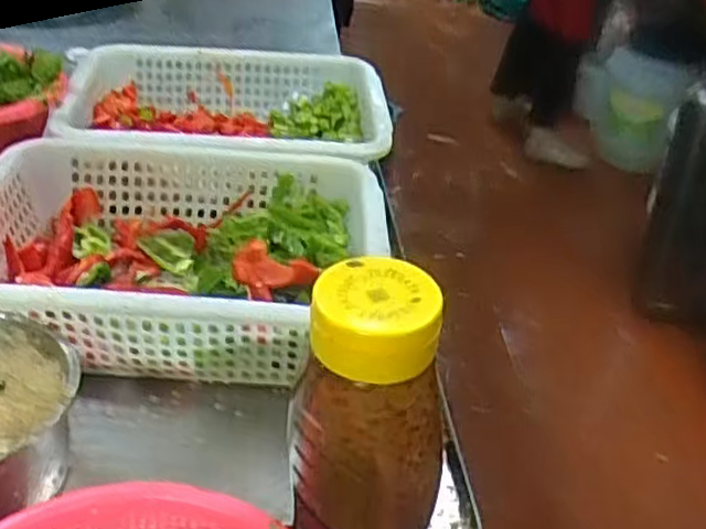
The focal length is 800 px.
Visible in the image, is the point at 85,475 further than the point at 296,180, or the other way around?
the point at 296,180

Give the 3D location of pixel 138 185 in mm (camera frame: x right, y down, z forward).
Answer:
(-181, -66, 668)

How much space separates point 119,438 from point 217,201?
0.236 m

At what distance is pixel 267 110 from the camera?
2.877ft

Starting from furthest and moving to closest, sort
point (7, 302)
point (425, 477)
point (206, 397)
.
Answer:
1. point (206, 397)
2. point (7, 302)
3. point (425, 477)

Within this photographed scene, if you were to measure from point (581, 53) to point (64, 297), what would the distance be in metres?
2.333

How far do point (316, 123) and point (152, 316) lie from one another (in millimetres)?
382

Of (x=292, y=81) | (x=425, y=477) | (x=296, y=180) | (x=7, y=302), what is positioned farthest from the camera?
(x=292, y=81)

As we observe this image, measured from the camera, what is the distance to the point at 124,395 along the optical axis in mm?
550

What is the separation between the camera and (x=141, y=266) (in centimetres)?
63.9

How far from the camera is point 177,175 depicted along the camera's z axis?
2.229 feet

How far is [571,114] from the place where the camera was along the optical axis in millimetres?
2605

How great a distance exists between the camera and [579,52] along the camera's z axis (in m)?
2.476

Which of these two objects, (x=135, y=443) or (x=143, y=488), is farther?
(x=135, y=443)

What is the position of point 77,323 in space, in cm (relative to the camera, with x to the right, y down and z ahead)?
(-17.8, 3.8, 51.2)

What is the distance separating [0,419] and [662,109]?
2579 mm

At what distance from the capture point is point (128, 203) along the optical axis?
2.182ft

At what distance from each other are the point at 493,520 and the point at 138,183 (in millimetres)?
1547

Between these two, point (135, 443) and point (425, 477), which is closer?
point (425, 477)

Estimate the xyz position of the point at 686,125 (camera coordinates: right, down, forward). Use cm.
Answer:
(78.7, -32.9, 190.2)

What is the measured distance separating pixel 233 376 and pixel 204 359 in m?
0.027

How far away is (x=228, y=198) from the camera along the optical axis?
2.222 feet

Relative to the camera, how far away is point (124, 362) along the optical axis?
1.765ft
